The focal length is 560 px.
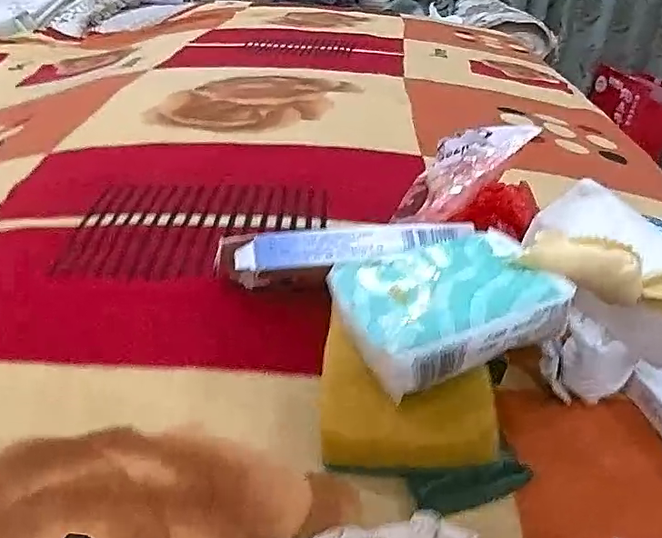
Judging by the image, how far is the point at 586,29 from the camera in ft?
6.769

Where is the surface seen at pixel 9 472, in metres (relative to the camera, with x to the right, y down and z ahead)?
(-0.131, 0.075, 0.188)

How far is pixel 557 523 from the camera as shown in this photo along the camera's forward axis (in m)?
0.191

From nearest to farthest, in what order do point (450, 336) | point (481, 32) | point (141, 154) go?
point (450, 336) → point (141, 154) → point (481, 32)

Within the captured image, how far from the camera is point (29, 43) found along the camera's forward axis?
91.5cm

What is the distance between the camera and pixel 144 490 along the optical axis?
189 mm

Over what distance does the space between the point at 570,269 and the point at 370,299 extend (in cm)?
7.5

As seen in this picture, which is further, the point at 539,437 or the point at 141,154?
the point at 141,154

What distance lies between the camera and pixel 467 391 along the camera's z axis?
0.191 metres

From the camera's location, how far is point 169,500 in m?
0.187

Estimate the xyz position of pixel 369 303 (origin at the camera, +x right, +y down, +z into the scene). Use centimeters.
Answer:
(1.3, 1.2, 18.9)

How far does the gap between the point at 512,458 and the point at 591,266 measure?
0.083 m

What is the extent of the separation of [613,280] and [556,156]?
0.367 meters

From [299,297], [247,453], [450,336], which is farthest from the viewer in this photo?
[299,297]

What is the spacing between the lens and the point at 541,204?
0.422 m

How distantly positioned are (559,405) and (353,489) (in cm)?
11.2

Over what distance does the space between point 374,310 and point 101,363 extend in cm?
13.5

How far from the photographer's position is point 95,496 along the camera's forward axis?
184 mm

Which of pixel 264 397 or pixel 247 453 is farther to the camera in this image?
pixel 264 397

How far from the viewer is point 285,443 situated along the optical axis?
0.214 meters

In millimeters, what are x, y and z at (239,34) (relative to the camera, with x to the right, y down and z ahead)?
(-143, -379, 835)

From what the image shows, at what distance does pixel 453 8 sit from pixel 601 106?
0.882 meters

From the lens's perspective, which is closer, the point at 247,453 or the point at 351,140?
the point at 247,453
